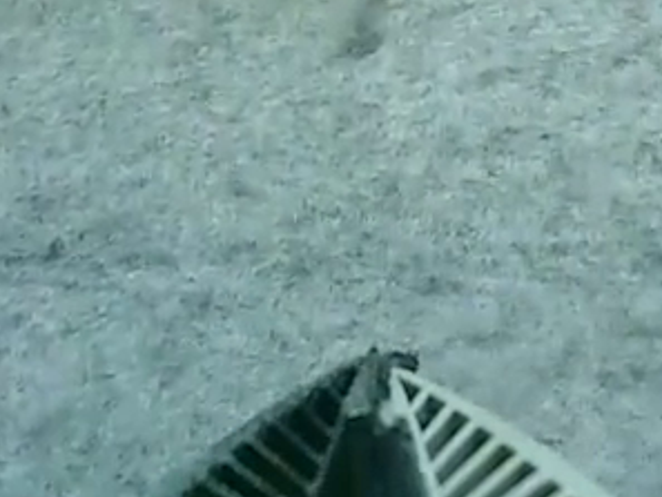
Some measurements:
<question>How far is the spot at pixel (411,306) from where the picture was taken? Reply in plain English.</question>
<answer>The camera is separated from the spot at pixel (411,306) by 22.0 centimetres.</answer>
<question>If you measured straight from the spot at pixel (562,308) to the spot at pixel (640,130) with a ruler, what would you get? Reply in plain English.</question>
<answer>The distance separating the spot at pixel (562,308) and the spot at pixel (640,130) is roughly 5.2 centimetres.</answer>
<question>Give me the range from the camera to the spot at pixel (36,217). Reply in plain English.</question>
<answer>From where the picture was taken, the spot at pixel (36,217) is about 26.0 centimetres away.</answer>
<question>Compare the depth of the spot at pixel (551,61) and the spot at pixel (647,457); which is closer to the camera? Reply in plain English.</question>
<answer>In the comparison between the spot at pixel (551,61) and the spot at pixel (647,457), the closer to the camera is the spot at pixel (647,457).</answer>
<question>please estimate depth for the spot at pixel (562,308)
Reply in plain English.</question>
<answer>Along the camera's viewing axis, the spot at pixel (562,308) is 21.1 centimetres out.</answer>
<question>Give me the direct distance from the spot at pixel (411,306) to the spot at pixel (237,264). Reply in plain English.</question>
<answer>The segment joining the spot at pixel (411,306) and the spot at pixel (237,264) has a length of 4.4 centimetres.</answer>
